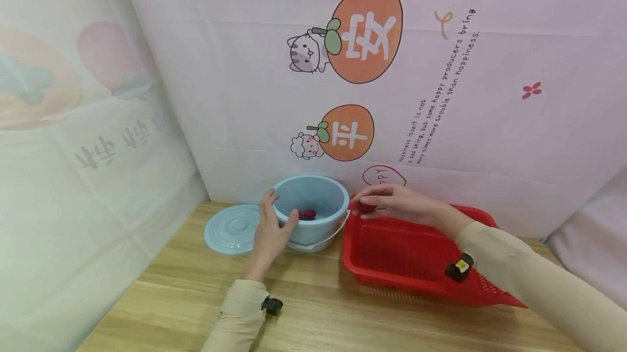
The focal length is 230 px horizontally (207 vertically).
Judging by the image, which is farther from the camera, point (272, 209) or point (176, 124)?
point (176, 124)

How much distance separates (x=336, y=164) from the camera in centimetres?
60.3

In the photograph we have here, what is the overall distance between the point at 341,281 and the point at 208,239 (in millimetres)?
367

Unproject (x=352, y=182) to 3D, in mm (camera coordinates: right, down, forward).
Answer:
(120, 20, 627)

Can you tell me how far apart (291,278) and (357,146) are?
37.8 centimetres

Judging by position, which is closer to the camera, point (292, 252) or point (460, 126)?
point (460, 126)

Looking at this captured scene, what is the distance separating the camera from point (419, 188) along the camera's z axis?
60.4cm

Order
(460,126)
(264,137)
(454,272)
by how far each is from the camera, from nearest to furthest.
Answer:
(454,272), (460,126), (264,137)

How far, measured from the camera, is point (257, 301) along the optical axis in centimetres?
41.0

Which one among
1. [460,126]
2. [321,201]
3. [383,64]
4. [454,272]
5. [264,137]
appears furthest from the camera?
[321,201]

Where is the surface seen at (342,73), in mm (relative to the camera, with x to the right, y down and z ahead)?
(67, -219, 450)

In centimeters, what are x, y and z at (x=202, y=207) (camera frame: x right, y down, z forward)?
(-34.2, 11.6, 76.0)

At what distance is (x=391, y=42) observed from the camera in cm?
39.9

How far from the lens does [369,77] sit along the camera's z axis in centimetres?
44.4

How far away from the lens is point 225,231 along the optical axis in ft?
2.145

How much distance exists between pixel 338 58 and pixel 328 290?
1.767 feet

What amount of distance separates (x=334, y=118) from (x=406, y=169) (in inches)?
8.98

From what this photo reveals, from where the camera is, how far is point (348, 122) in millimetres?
519

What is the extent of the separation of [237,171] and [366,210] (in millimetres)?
391

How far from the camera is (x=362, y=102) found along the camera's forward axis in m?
0.482

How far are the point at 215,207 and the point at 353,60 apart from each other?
62.0 cm

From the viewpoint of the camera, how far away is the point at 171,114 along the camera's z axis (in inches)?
23.07
